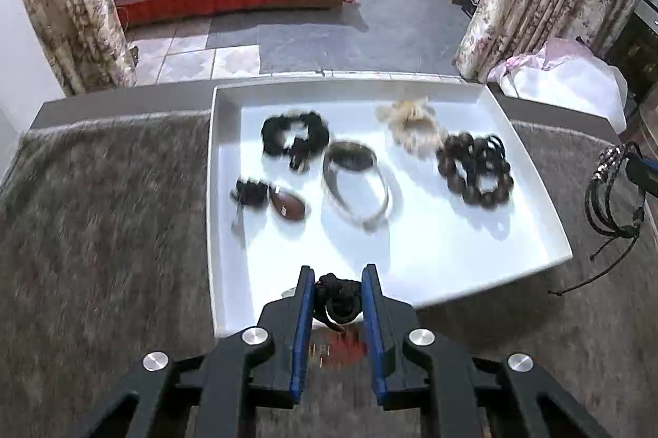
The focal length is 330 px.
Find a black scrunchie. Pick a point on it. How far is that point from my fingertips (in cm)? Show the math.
Where the fingertips would meet: at (335, 282), depth: about 13.1 cm
Black scrunchie: at (300, 151), depth: about 29.7 cm
Forward = object depth - fingertip depth = 29.7 - 13.1 = 16.6 cm
Right of the fingertips: about -3.2 cm
Down from the fingertips: about -7.8 cm
Straight-line distance = sqrt(forward^2 + right^2 + down^2) = sqrt(16.6^2 + (-3.2)^2 + (-7.8)^2) = 18.6 cm
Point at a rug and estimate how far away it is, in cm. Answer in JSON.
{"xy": [93, 274], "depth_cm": 22.5}
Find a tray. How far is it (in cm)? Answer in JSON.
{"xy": [437, 249], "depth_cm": 28.5}
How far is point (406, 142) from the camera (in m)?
0.328
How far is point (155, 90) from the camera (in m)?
0.352
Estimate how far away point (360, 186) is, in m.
0.307
